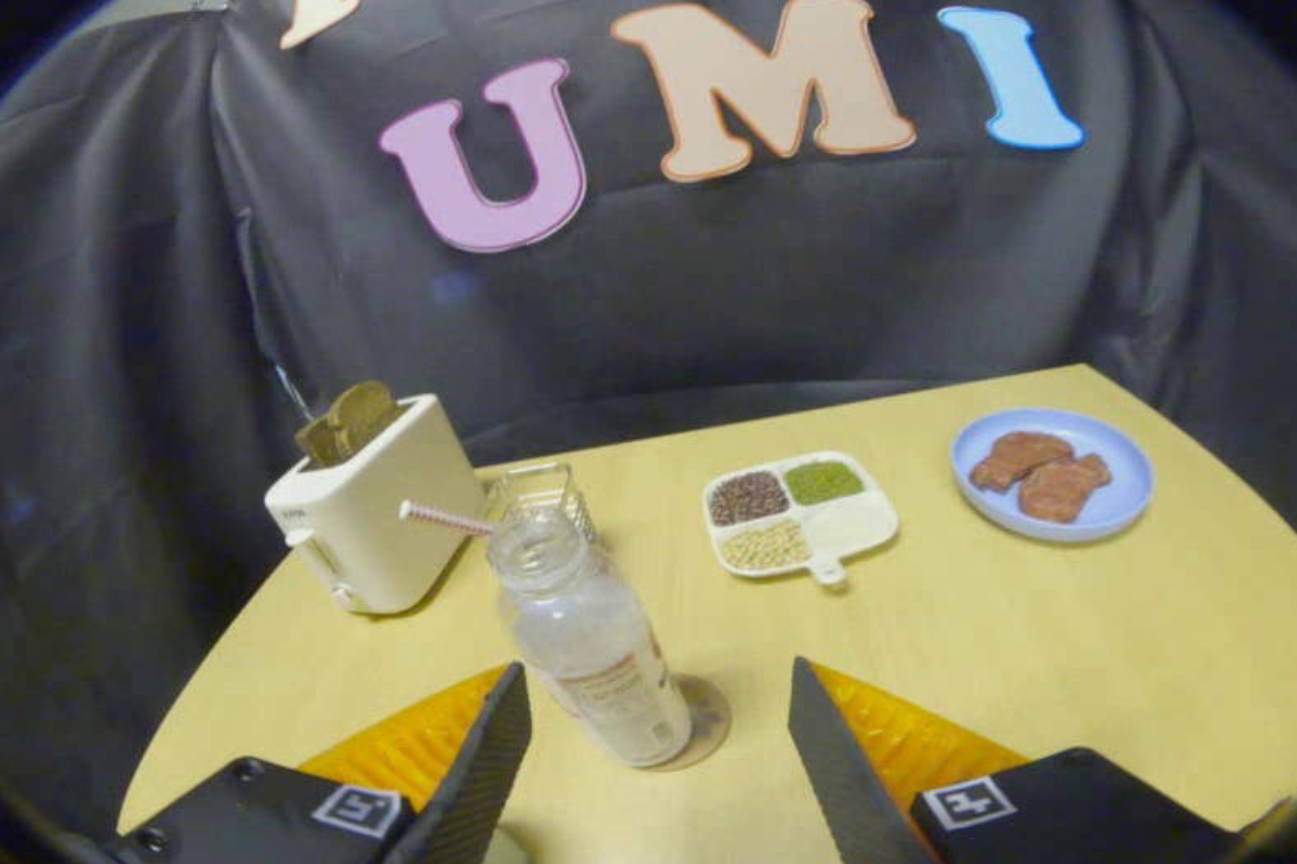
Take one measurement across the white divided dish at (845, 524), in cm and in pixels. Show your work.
Actual size ≈ 16.0 cm
Opposite edges: (712, 544), (889, 503)
Size in pixels = √((889 - 712)² + (544 - 503)²) = 182 px
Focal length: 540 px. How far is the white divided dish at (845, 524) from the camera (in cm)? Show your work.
Distance = focal length × actual size / size in pixels = 540 × 16.0 / 182 = 47.5 cm
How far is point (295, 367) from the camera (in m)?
0.851
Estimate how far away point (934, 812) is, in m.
0.062
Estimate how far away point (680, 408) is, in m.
0.837
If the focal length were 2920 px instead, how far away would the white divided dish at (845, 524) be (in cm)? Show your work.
Distance = focal length × actual size / size in pixels = 2920 × 16.0 / 182 = 256.7 cm
